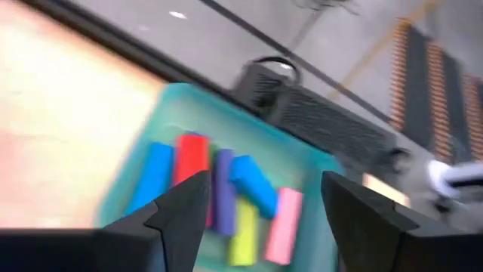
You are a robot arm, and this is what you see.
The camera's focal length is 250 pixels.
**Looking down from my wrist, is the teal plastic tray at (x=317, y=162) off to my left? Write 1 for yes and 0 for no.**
0

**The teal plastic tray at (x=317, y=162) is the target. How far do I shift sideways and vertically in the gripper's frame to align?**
Move 6.7 cm to the right and 5.9 cm down.

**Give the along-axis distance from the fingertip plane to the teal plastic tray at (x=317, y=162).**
Close to 13.6 cm.

